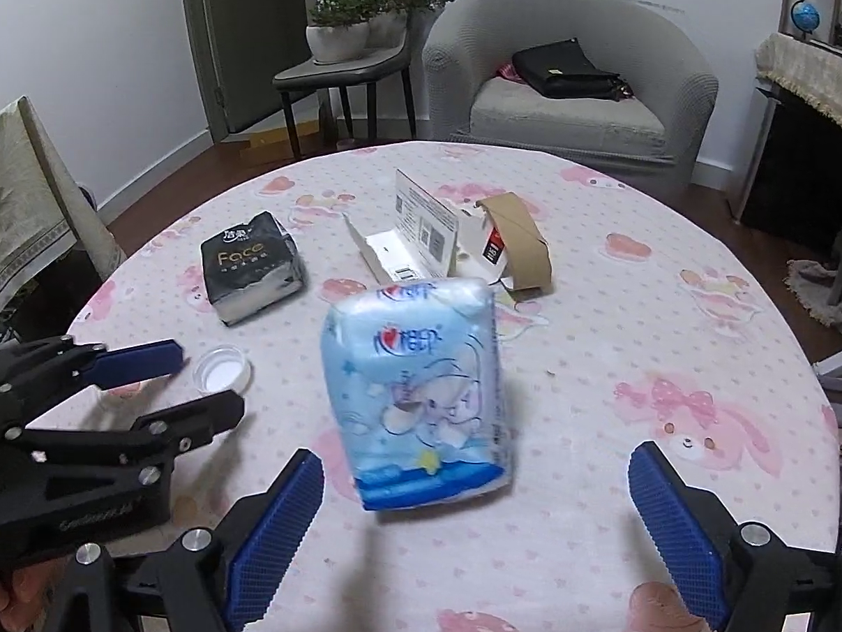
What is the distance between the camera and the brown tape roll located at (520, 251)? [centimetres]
about 22 cm
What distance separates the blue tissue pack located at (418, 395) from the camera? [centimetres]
about 13 cm
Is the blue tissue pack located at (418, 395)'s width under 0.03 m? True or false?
false
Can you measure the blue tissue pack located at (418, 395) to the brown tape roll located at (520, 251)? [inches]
about 4 in
